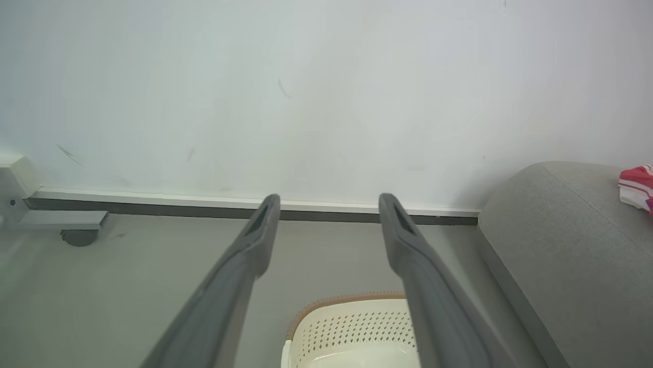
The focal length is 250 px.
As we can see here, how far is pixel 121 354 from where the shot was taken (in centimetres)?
40.2

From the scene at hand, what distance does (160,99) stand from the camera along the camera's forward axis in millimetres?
467

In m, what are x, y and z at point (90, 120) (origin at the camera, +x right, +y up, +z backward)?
(-0.462, 0.148, -0.467)

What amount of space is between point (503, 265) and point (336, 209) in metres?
0.423

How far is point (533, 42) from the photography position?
485mm

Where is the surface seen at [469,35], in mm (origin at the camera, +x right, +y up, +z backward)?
(274, 309, -466)

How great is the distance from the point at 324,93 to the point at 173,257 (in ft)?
1.602

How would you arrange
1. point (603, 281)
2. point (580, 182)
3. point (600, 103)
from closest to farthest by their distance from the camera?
1. point (603, 281)
2. point (580, 182)
3. point (600, 103)

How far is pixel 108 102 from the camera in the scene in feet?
1.490

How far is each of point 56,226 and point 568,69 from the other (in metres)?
1.144

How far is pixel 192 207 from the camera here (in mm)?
631

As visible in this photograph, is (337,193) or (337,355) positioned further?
(337,193)

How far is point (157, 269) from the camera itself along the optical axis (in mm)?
527

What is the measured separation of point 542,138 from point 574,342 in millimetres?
487

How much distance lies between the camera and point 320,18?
1.388 feet

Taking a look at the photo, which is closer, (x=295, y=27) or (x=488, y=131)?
(x=295, y=27)

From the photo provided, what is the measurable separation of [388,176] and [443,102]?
0.692 ft

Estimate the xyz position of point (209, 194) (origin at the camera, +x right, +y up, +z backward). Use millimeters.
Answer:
(-288, 4, -614)

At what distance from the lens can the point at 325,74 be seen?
1.578 ft

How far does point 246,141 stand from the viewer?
543mm

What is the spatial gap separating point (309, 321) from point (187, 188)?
42.6cm

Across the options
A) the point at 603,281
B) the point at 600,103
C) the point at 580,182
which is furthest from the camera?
the point at 600,103

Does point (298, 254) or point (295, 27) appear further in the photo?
point (298, 254)
